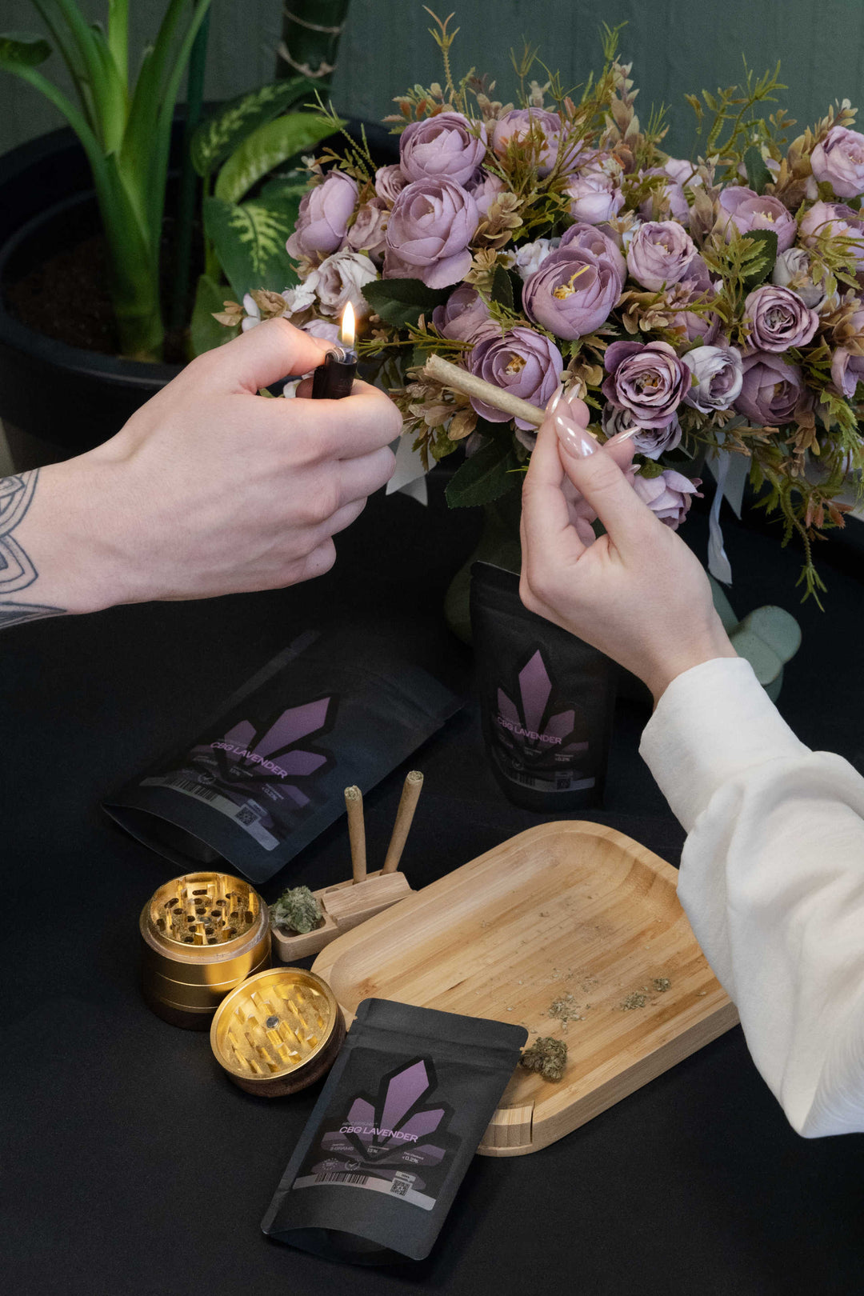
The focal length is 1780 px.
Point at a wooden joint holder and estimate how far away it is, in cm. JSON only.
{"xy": [342, 913], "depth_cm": 88.6}
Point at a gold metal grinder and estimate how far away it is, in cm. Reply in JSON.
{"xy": [201, 945], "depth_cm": 82.6}
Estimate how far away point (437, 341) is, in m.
0.904
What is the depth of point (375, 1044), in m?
0.809
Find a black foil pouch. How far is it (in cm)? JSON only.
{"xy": [286, 754], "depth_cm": 95.5}
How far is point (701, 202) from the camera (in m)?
0.902
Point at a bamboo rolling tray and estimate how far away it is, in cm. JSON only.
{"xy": [543, 961], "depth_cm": 87.5}
